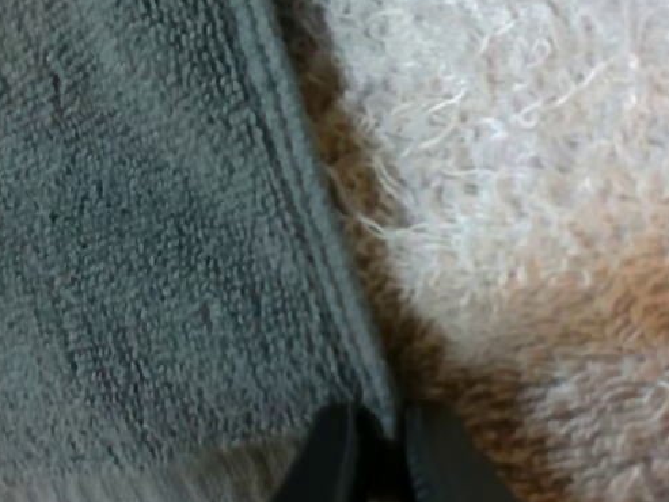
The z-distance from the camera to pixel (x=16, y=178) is 14.5 cm.
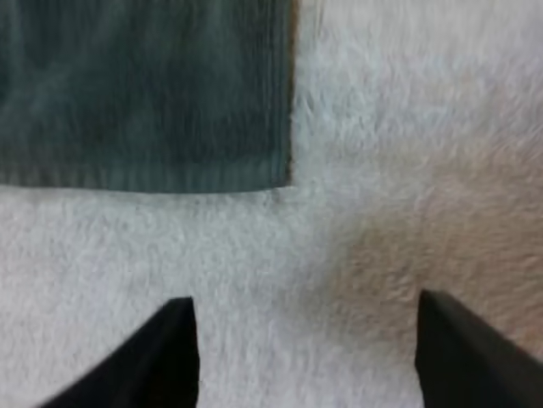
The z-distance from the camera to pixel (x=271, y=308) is 24.3 cm.
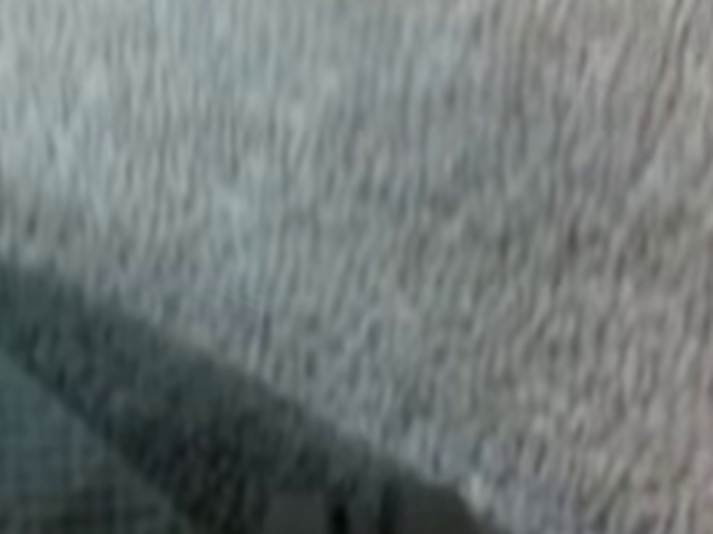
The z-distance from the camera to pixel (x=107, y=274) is 20.3 cm.
